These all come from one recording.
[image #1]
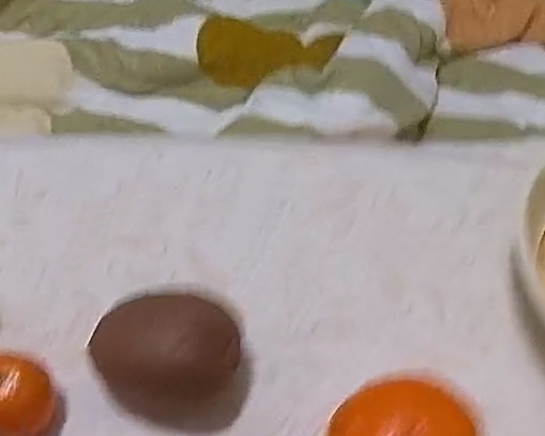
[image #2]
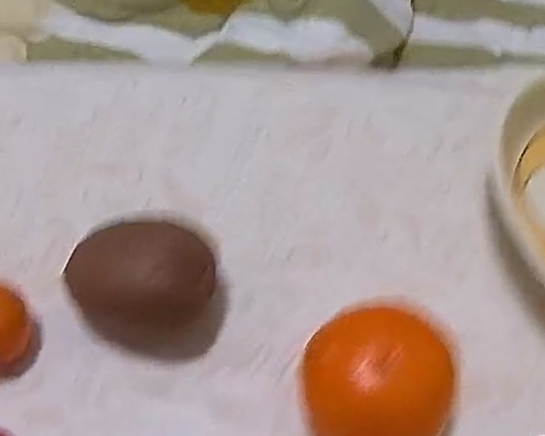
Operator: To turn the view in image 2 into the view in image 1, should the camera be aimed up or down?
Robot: up
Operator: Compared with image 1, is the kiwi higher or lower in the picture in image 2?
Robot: higher
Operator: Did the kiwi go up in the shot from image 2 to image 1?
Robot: no
